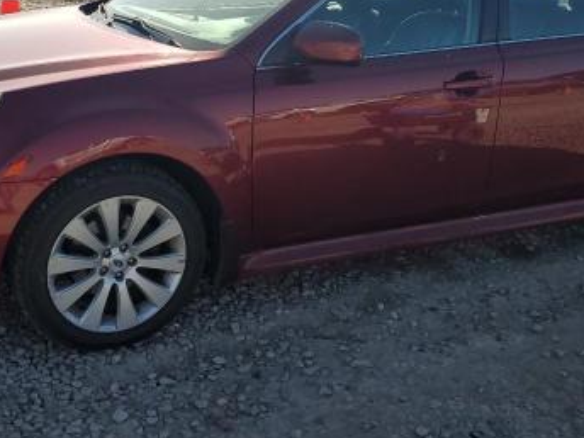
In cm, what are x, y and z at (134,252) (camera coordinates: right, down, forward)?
(-62, 13, 344)

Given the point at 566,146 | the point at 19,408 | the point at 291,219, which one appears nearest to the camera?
the point at 19,408

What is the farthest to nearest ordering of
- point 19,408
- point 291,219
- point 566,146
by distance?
point 566,146 > point 291,219 > point 19,408

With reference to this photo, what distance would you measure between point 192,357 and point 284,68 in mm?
1234

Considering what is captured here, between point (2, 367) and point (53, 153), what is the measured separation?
863 mm

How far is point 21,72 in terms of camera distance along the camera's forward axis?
132 inches

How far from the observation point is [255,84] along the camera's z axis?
3.50m

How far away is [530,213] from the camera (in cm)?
446

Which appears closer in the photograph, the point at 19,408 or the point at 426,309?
the point at 19,408

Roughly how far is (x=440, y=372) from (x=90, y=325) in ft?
4.60

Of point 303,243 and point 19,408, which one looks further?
point 303,243

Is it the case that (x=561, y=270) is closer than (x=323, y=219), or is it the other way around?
(x=323, y=219)

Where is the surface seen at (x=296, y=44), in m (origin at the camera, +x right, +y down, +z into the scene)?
(0.02, -0.72, 3.56)

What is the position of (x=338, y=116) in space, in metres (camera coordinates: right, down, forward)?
(0.20, -0.44, 3.67)

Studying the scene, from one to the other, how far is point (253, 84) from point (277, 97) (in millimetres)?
116

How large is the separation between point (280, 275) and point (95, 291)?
1112mm

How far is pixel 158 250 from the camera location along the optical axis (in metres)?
3.51

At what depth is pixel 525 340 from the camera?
12.6ft

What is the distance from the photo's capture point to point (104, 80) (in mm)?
3306

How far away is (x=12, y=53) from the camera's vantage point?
3.61 m

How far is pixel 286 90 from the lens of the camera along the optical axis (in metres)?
3.55

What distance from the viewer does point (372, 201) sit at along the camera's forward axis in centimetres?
389

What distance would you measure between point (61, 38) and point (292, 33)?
1072 mm
